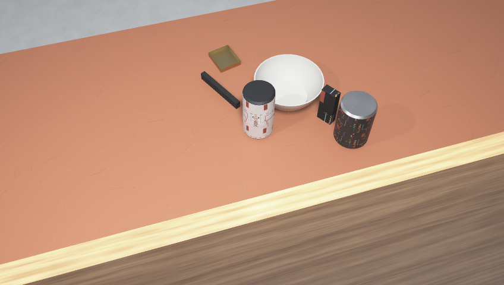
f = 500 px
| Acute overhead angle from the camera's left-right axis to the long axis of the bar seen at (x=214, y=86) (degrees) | 48 |
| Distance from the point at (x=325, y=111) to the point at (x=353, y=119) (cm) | 10.8 |
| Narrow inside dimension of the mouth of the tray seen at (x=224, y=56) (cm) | 5.1 |
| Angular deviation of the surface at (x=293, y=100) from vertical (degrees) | 90 |
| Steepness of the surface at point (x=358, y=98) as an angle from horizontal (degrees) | 0 |
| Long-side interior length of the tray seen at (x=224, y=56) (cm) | 6.1 |
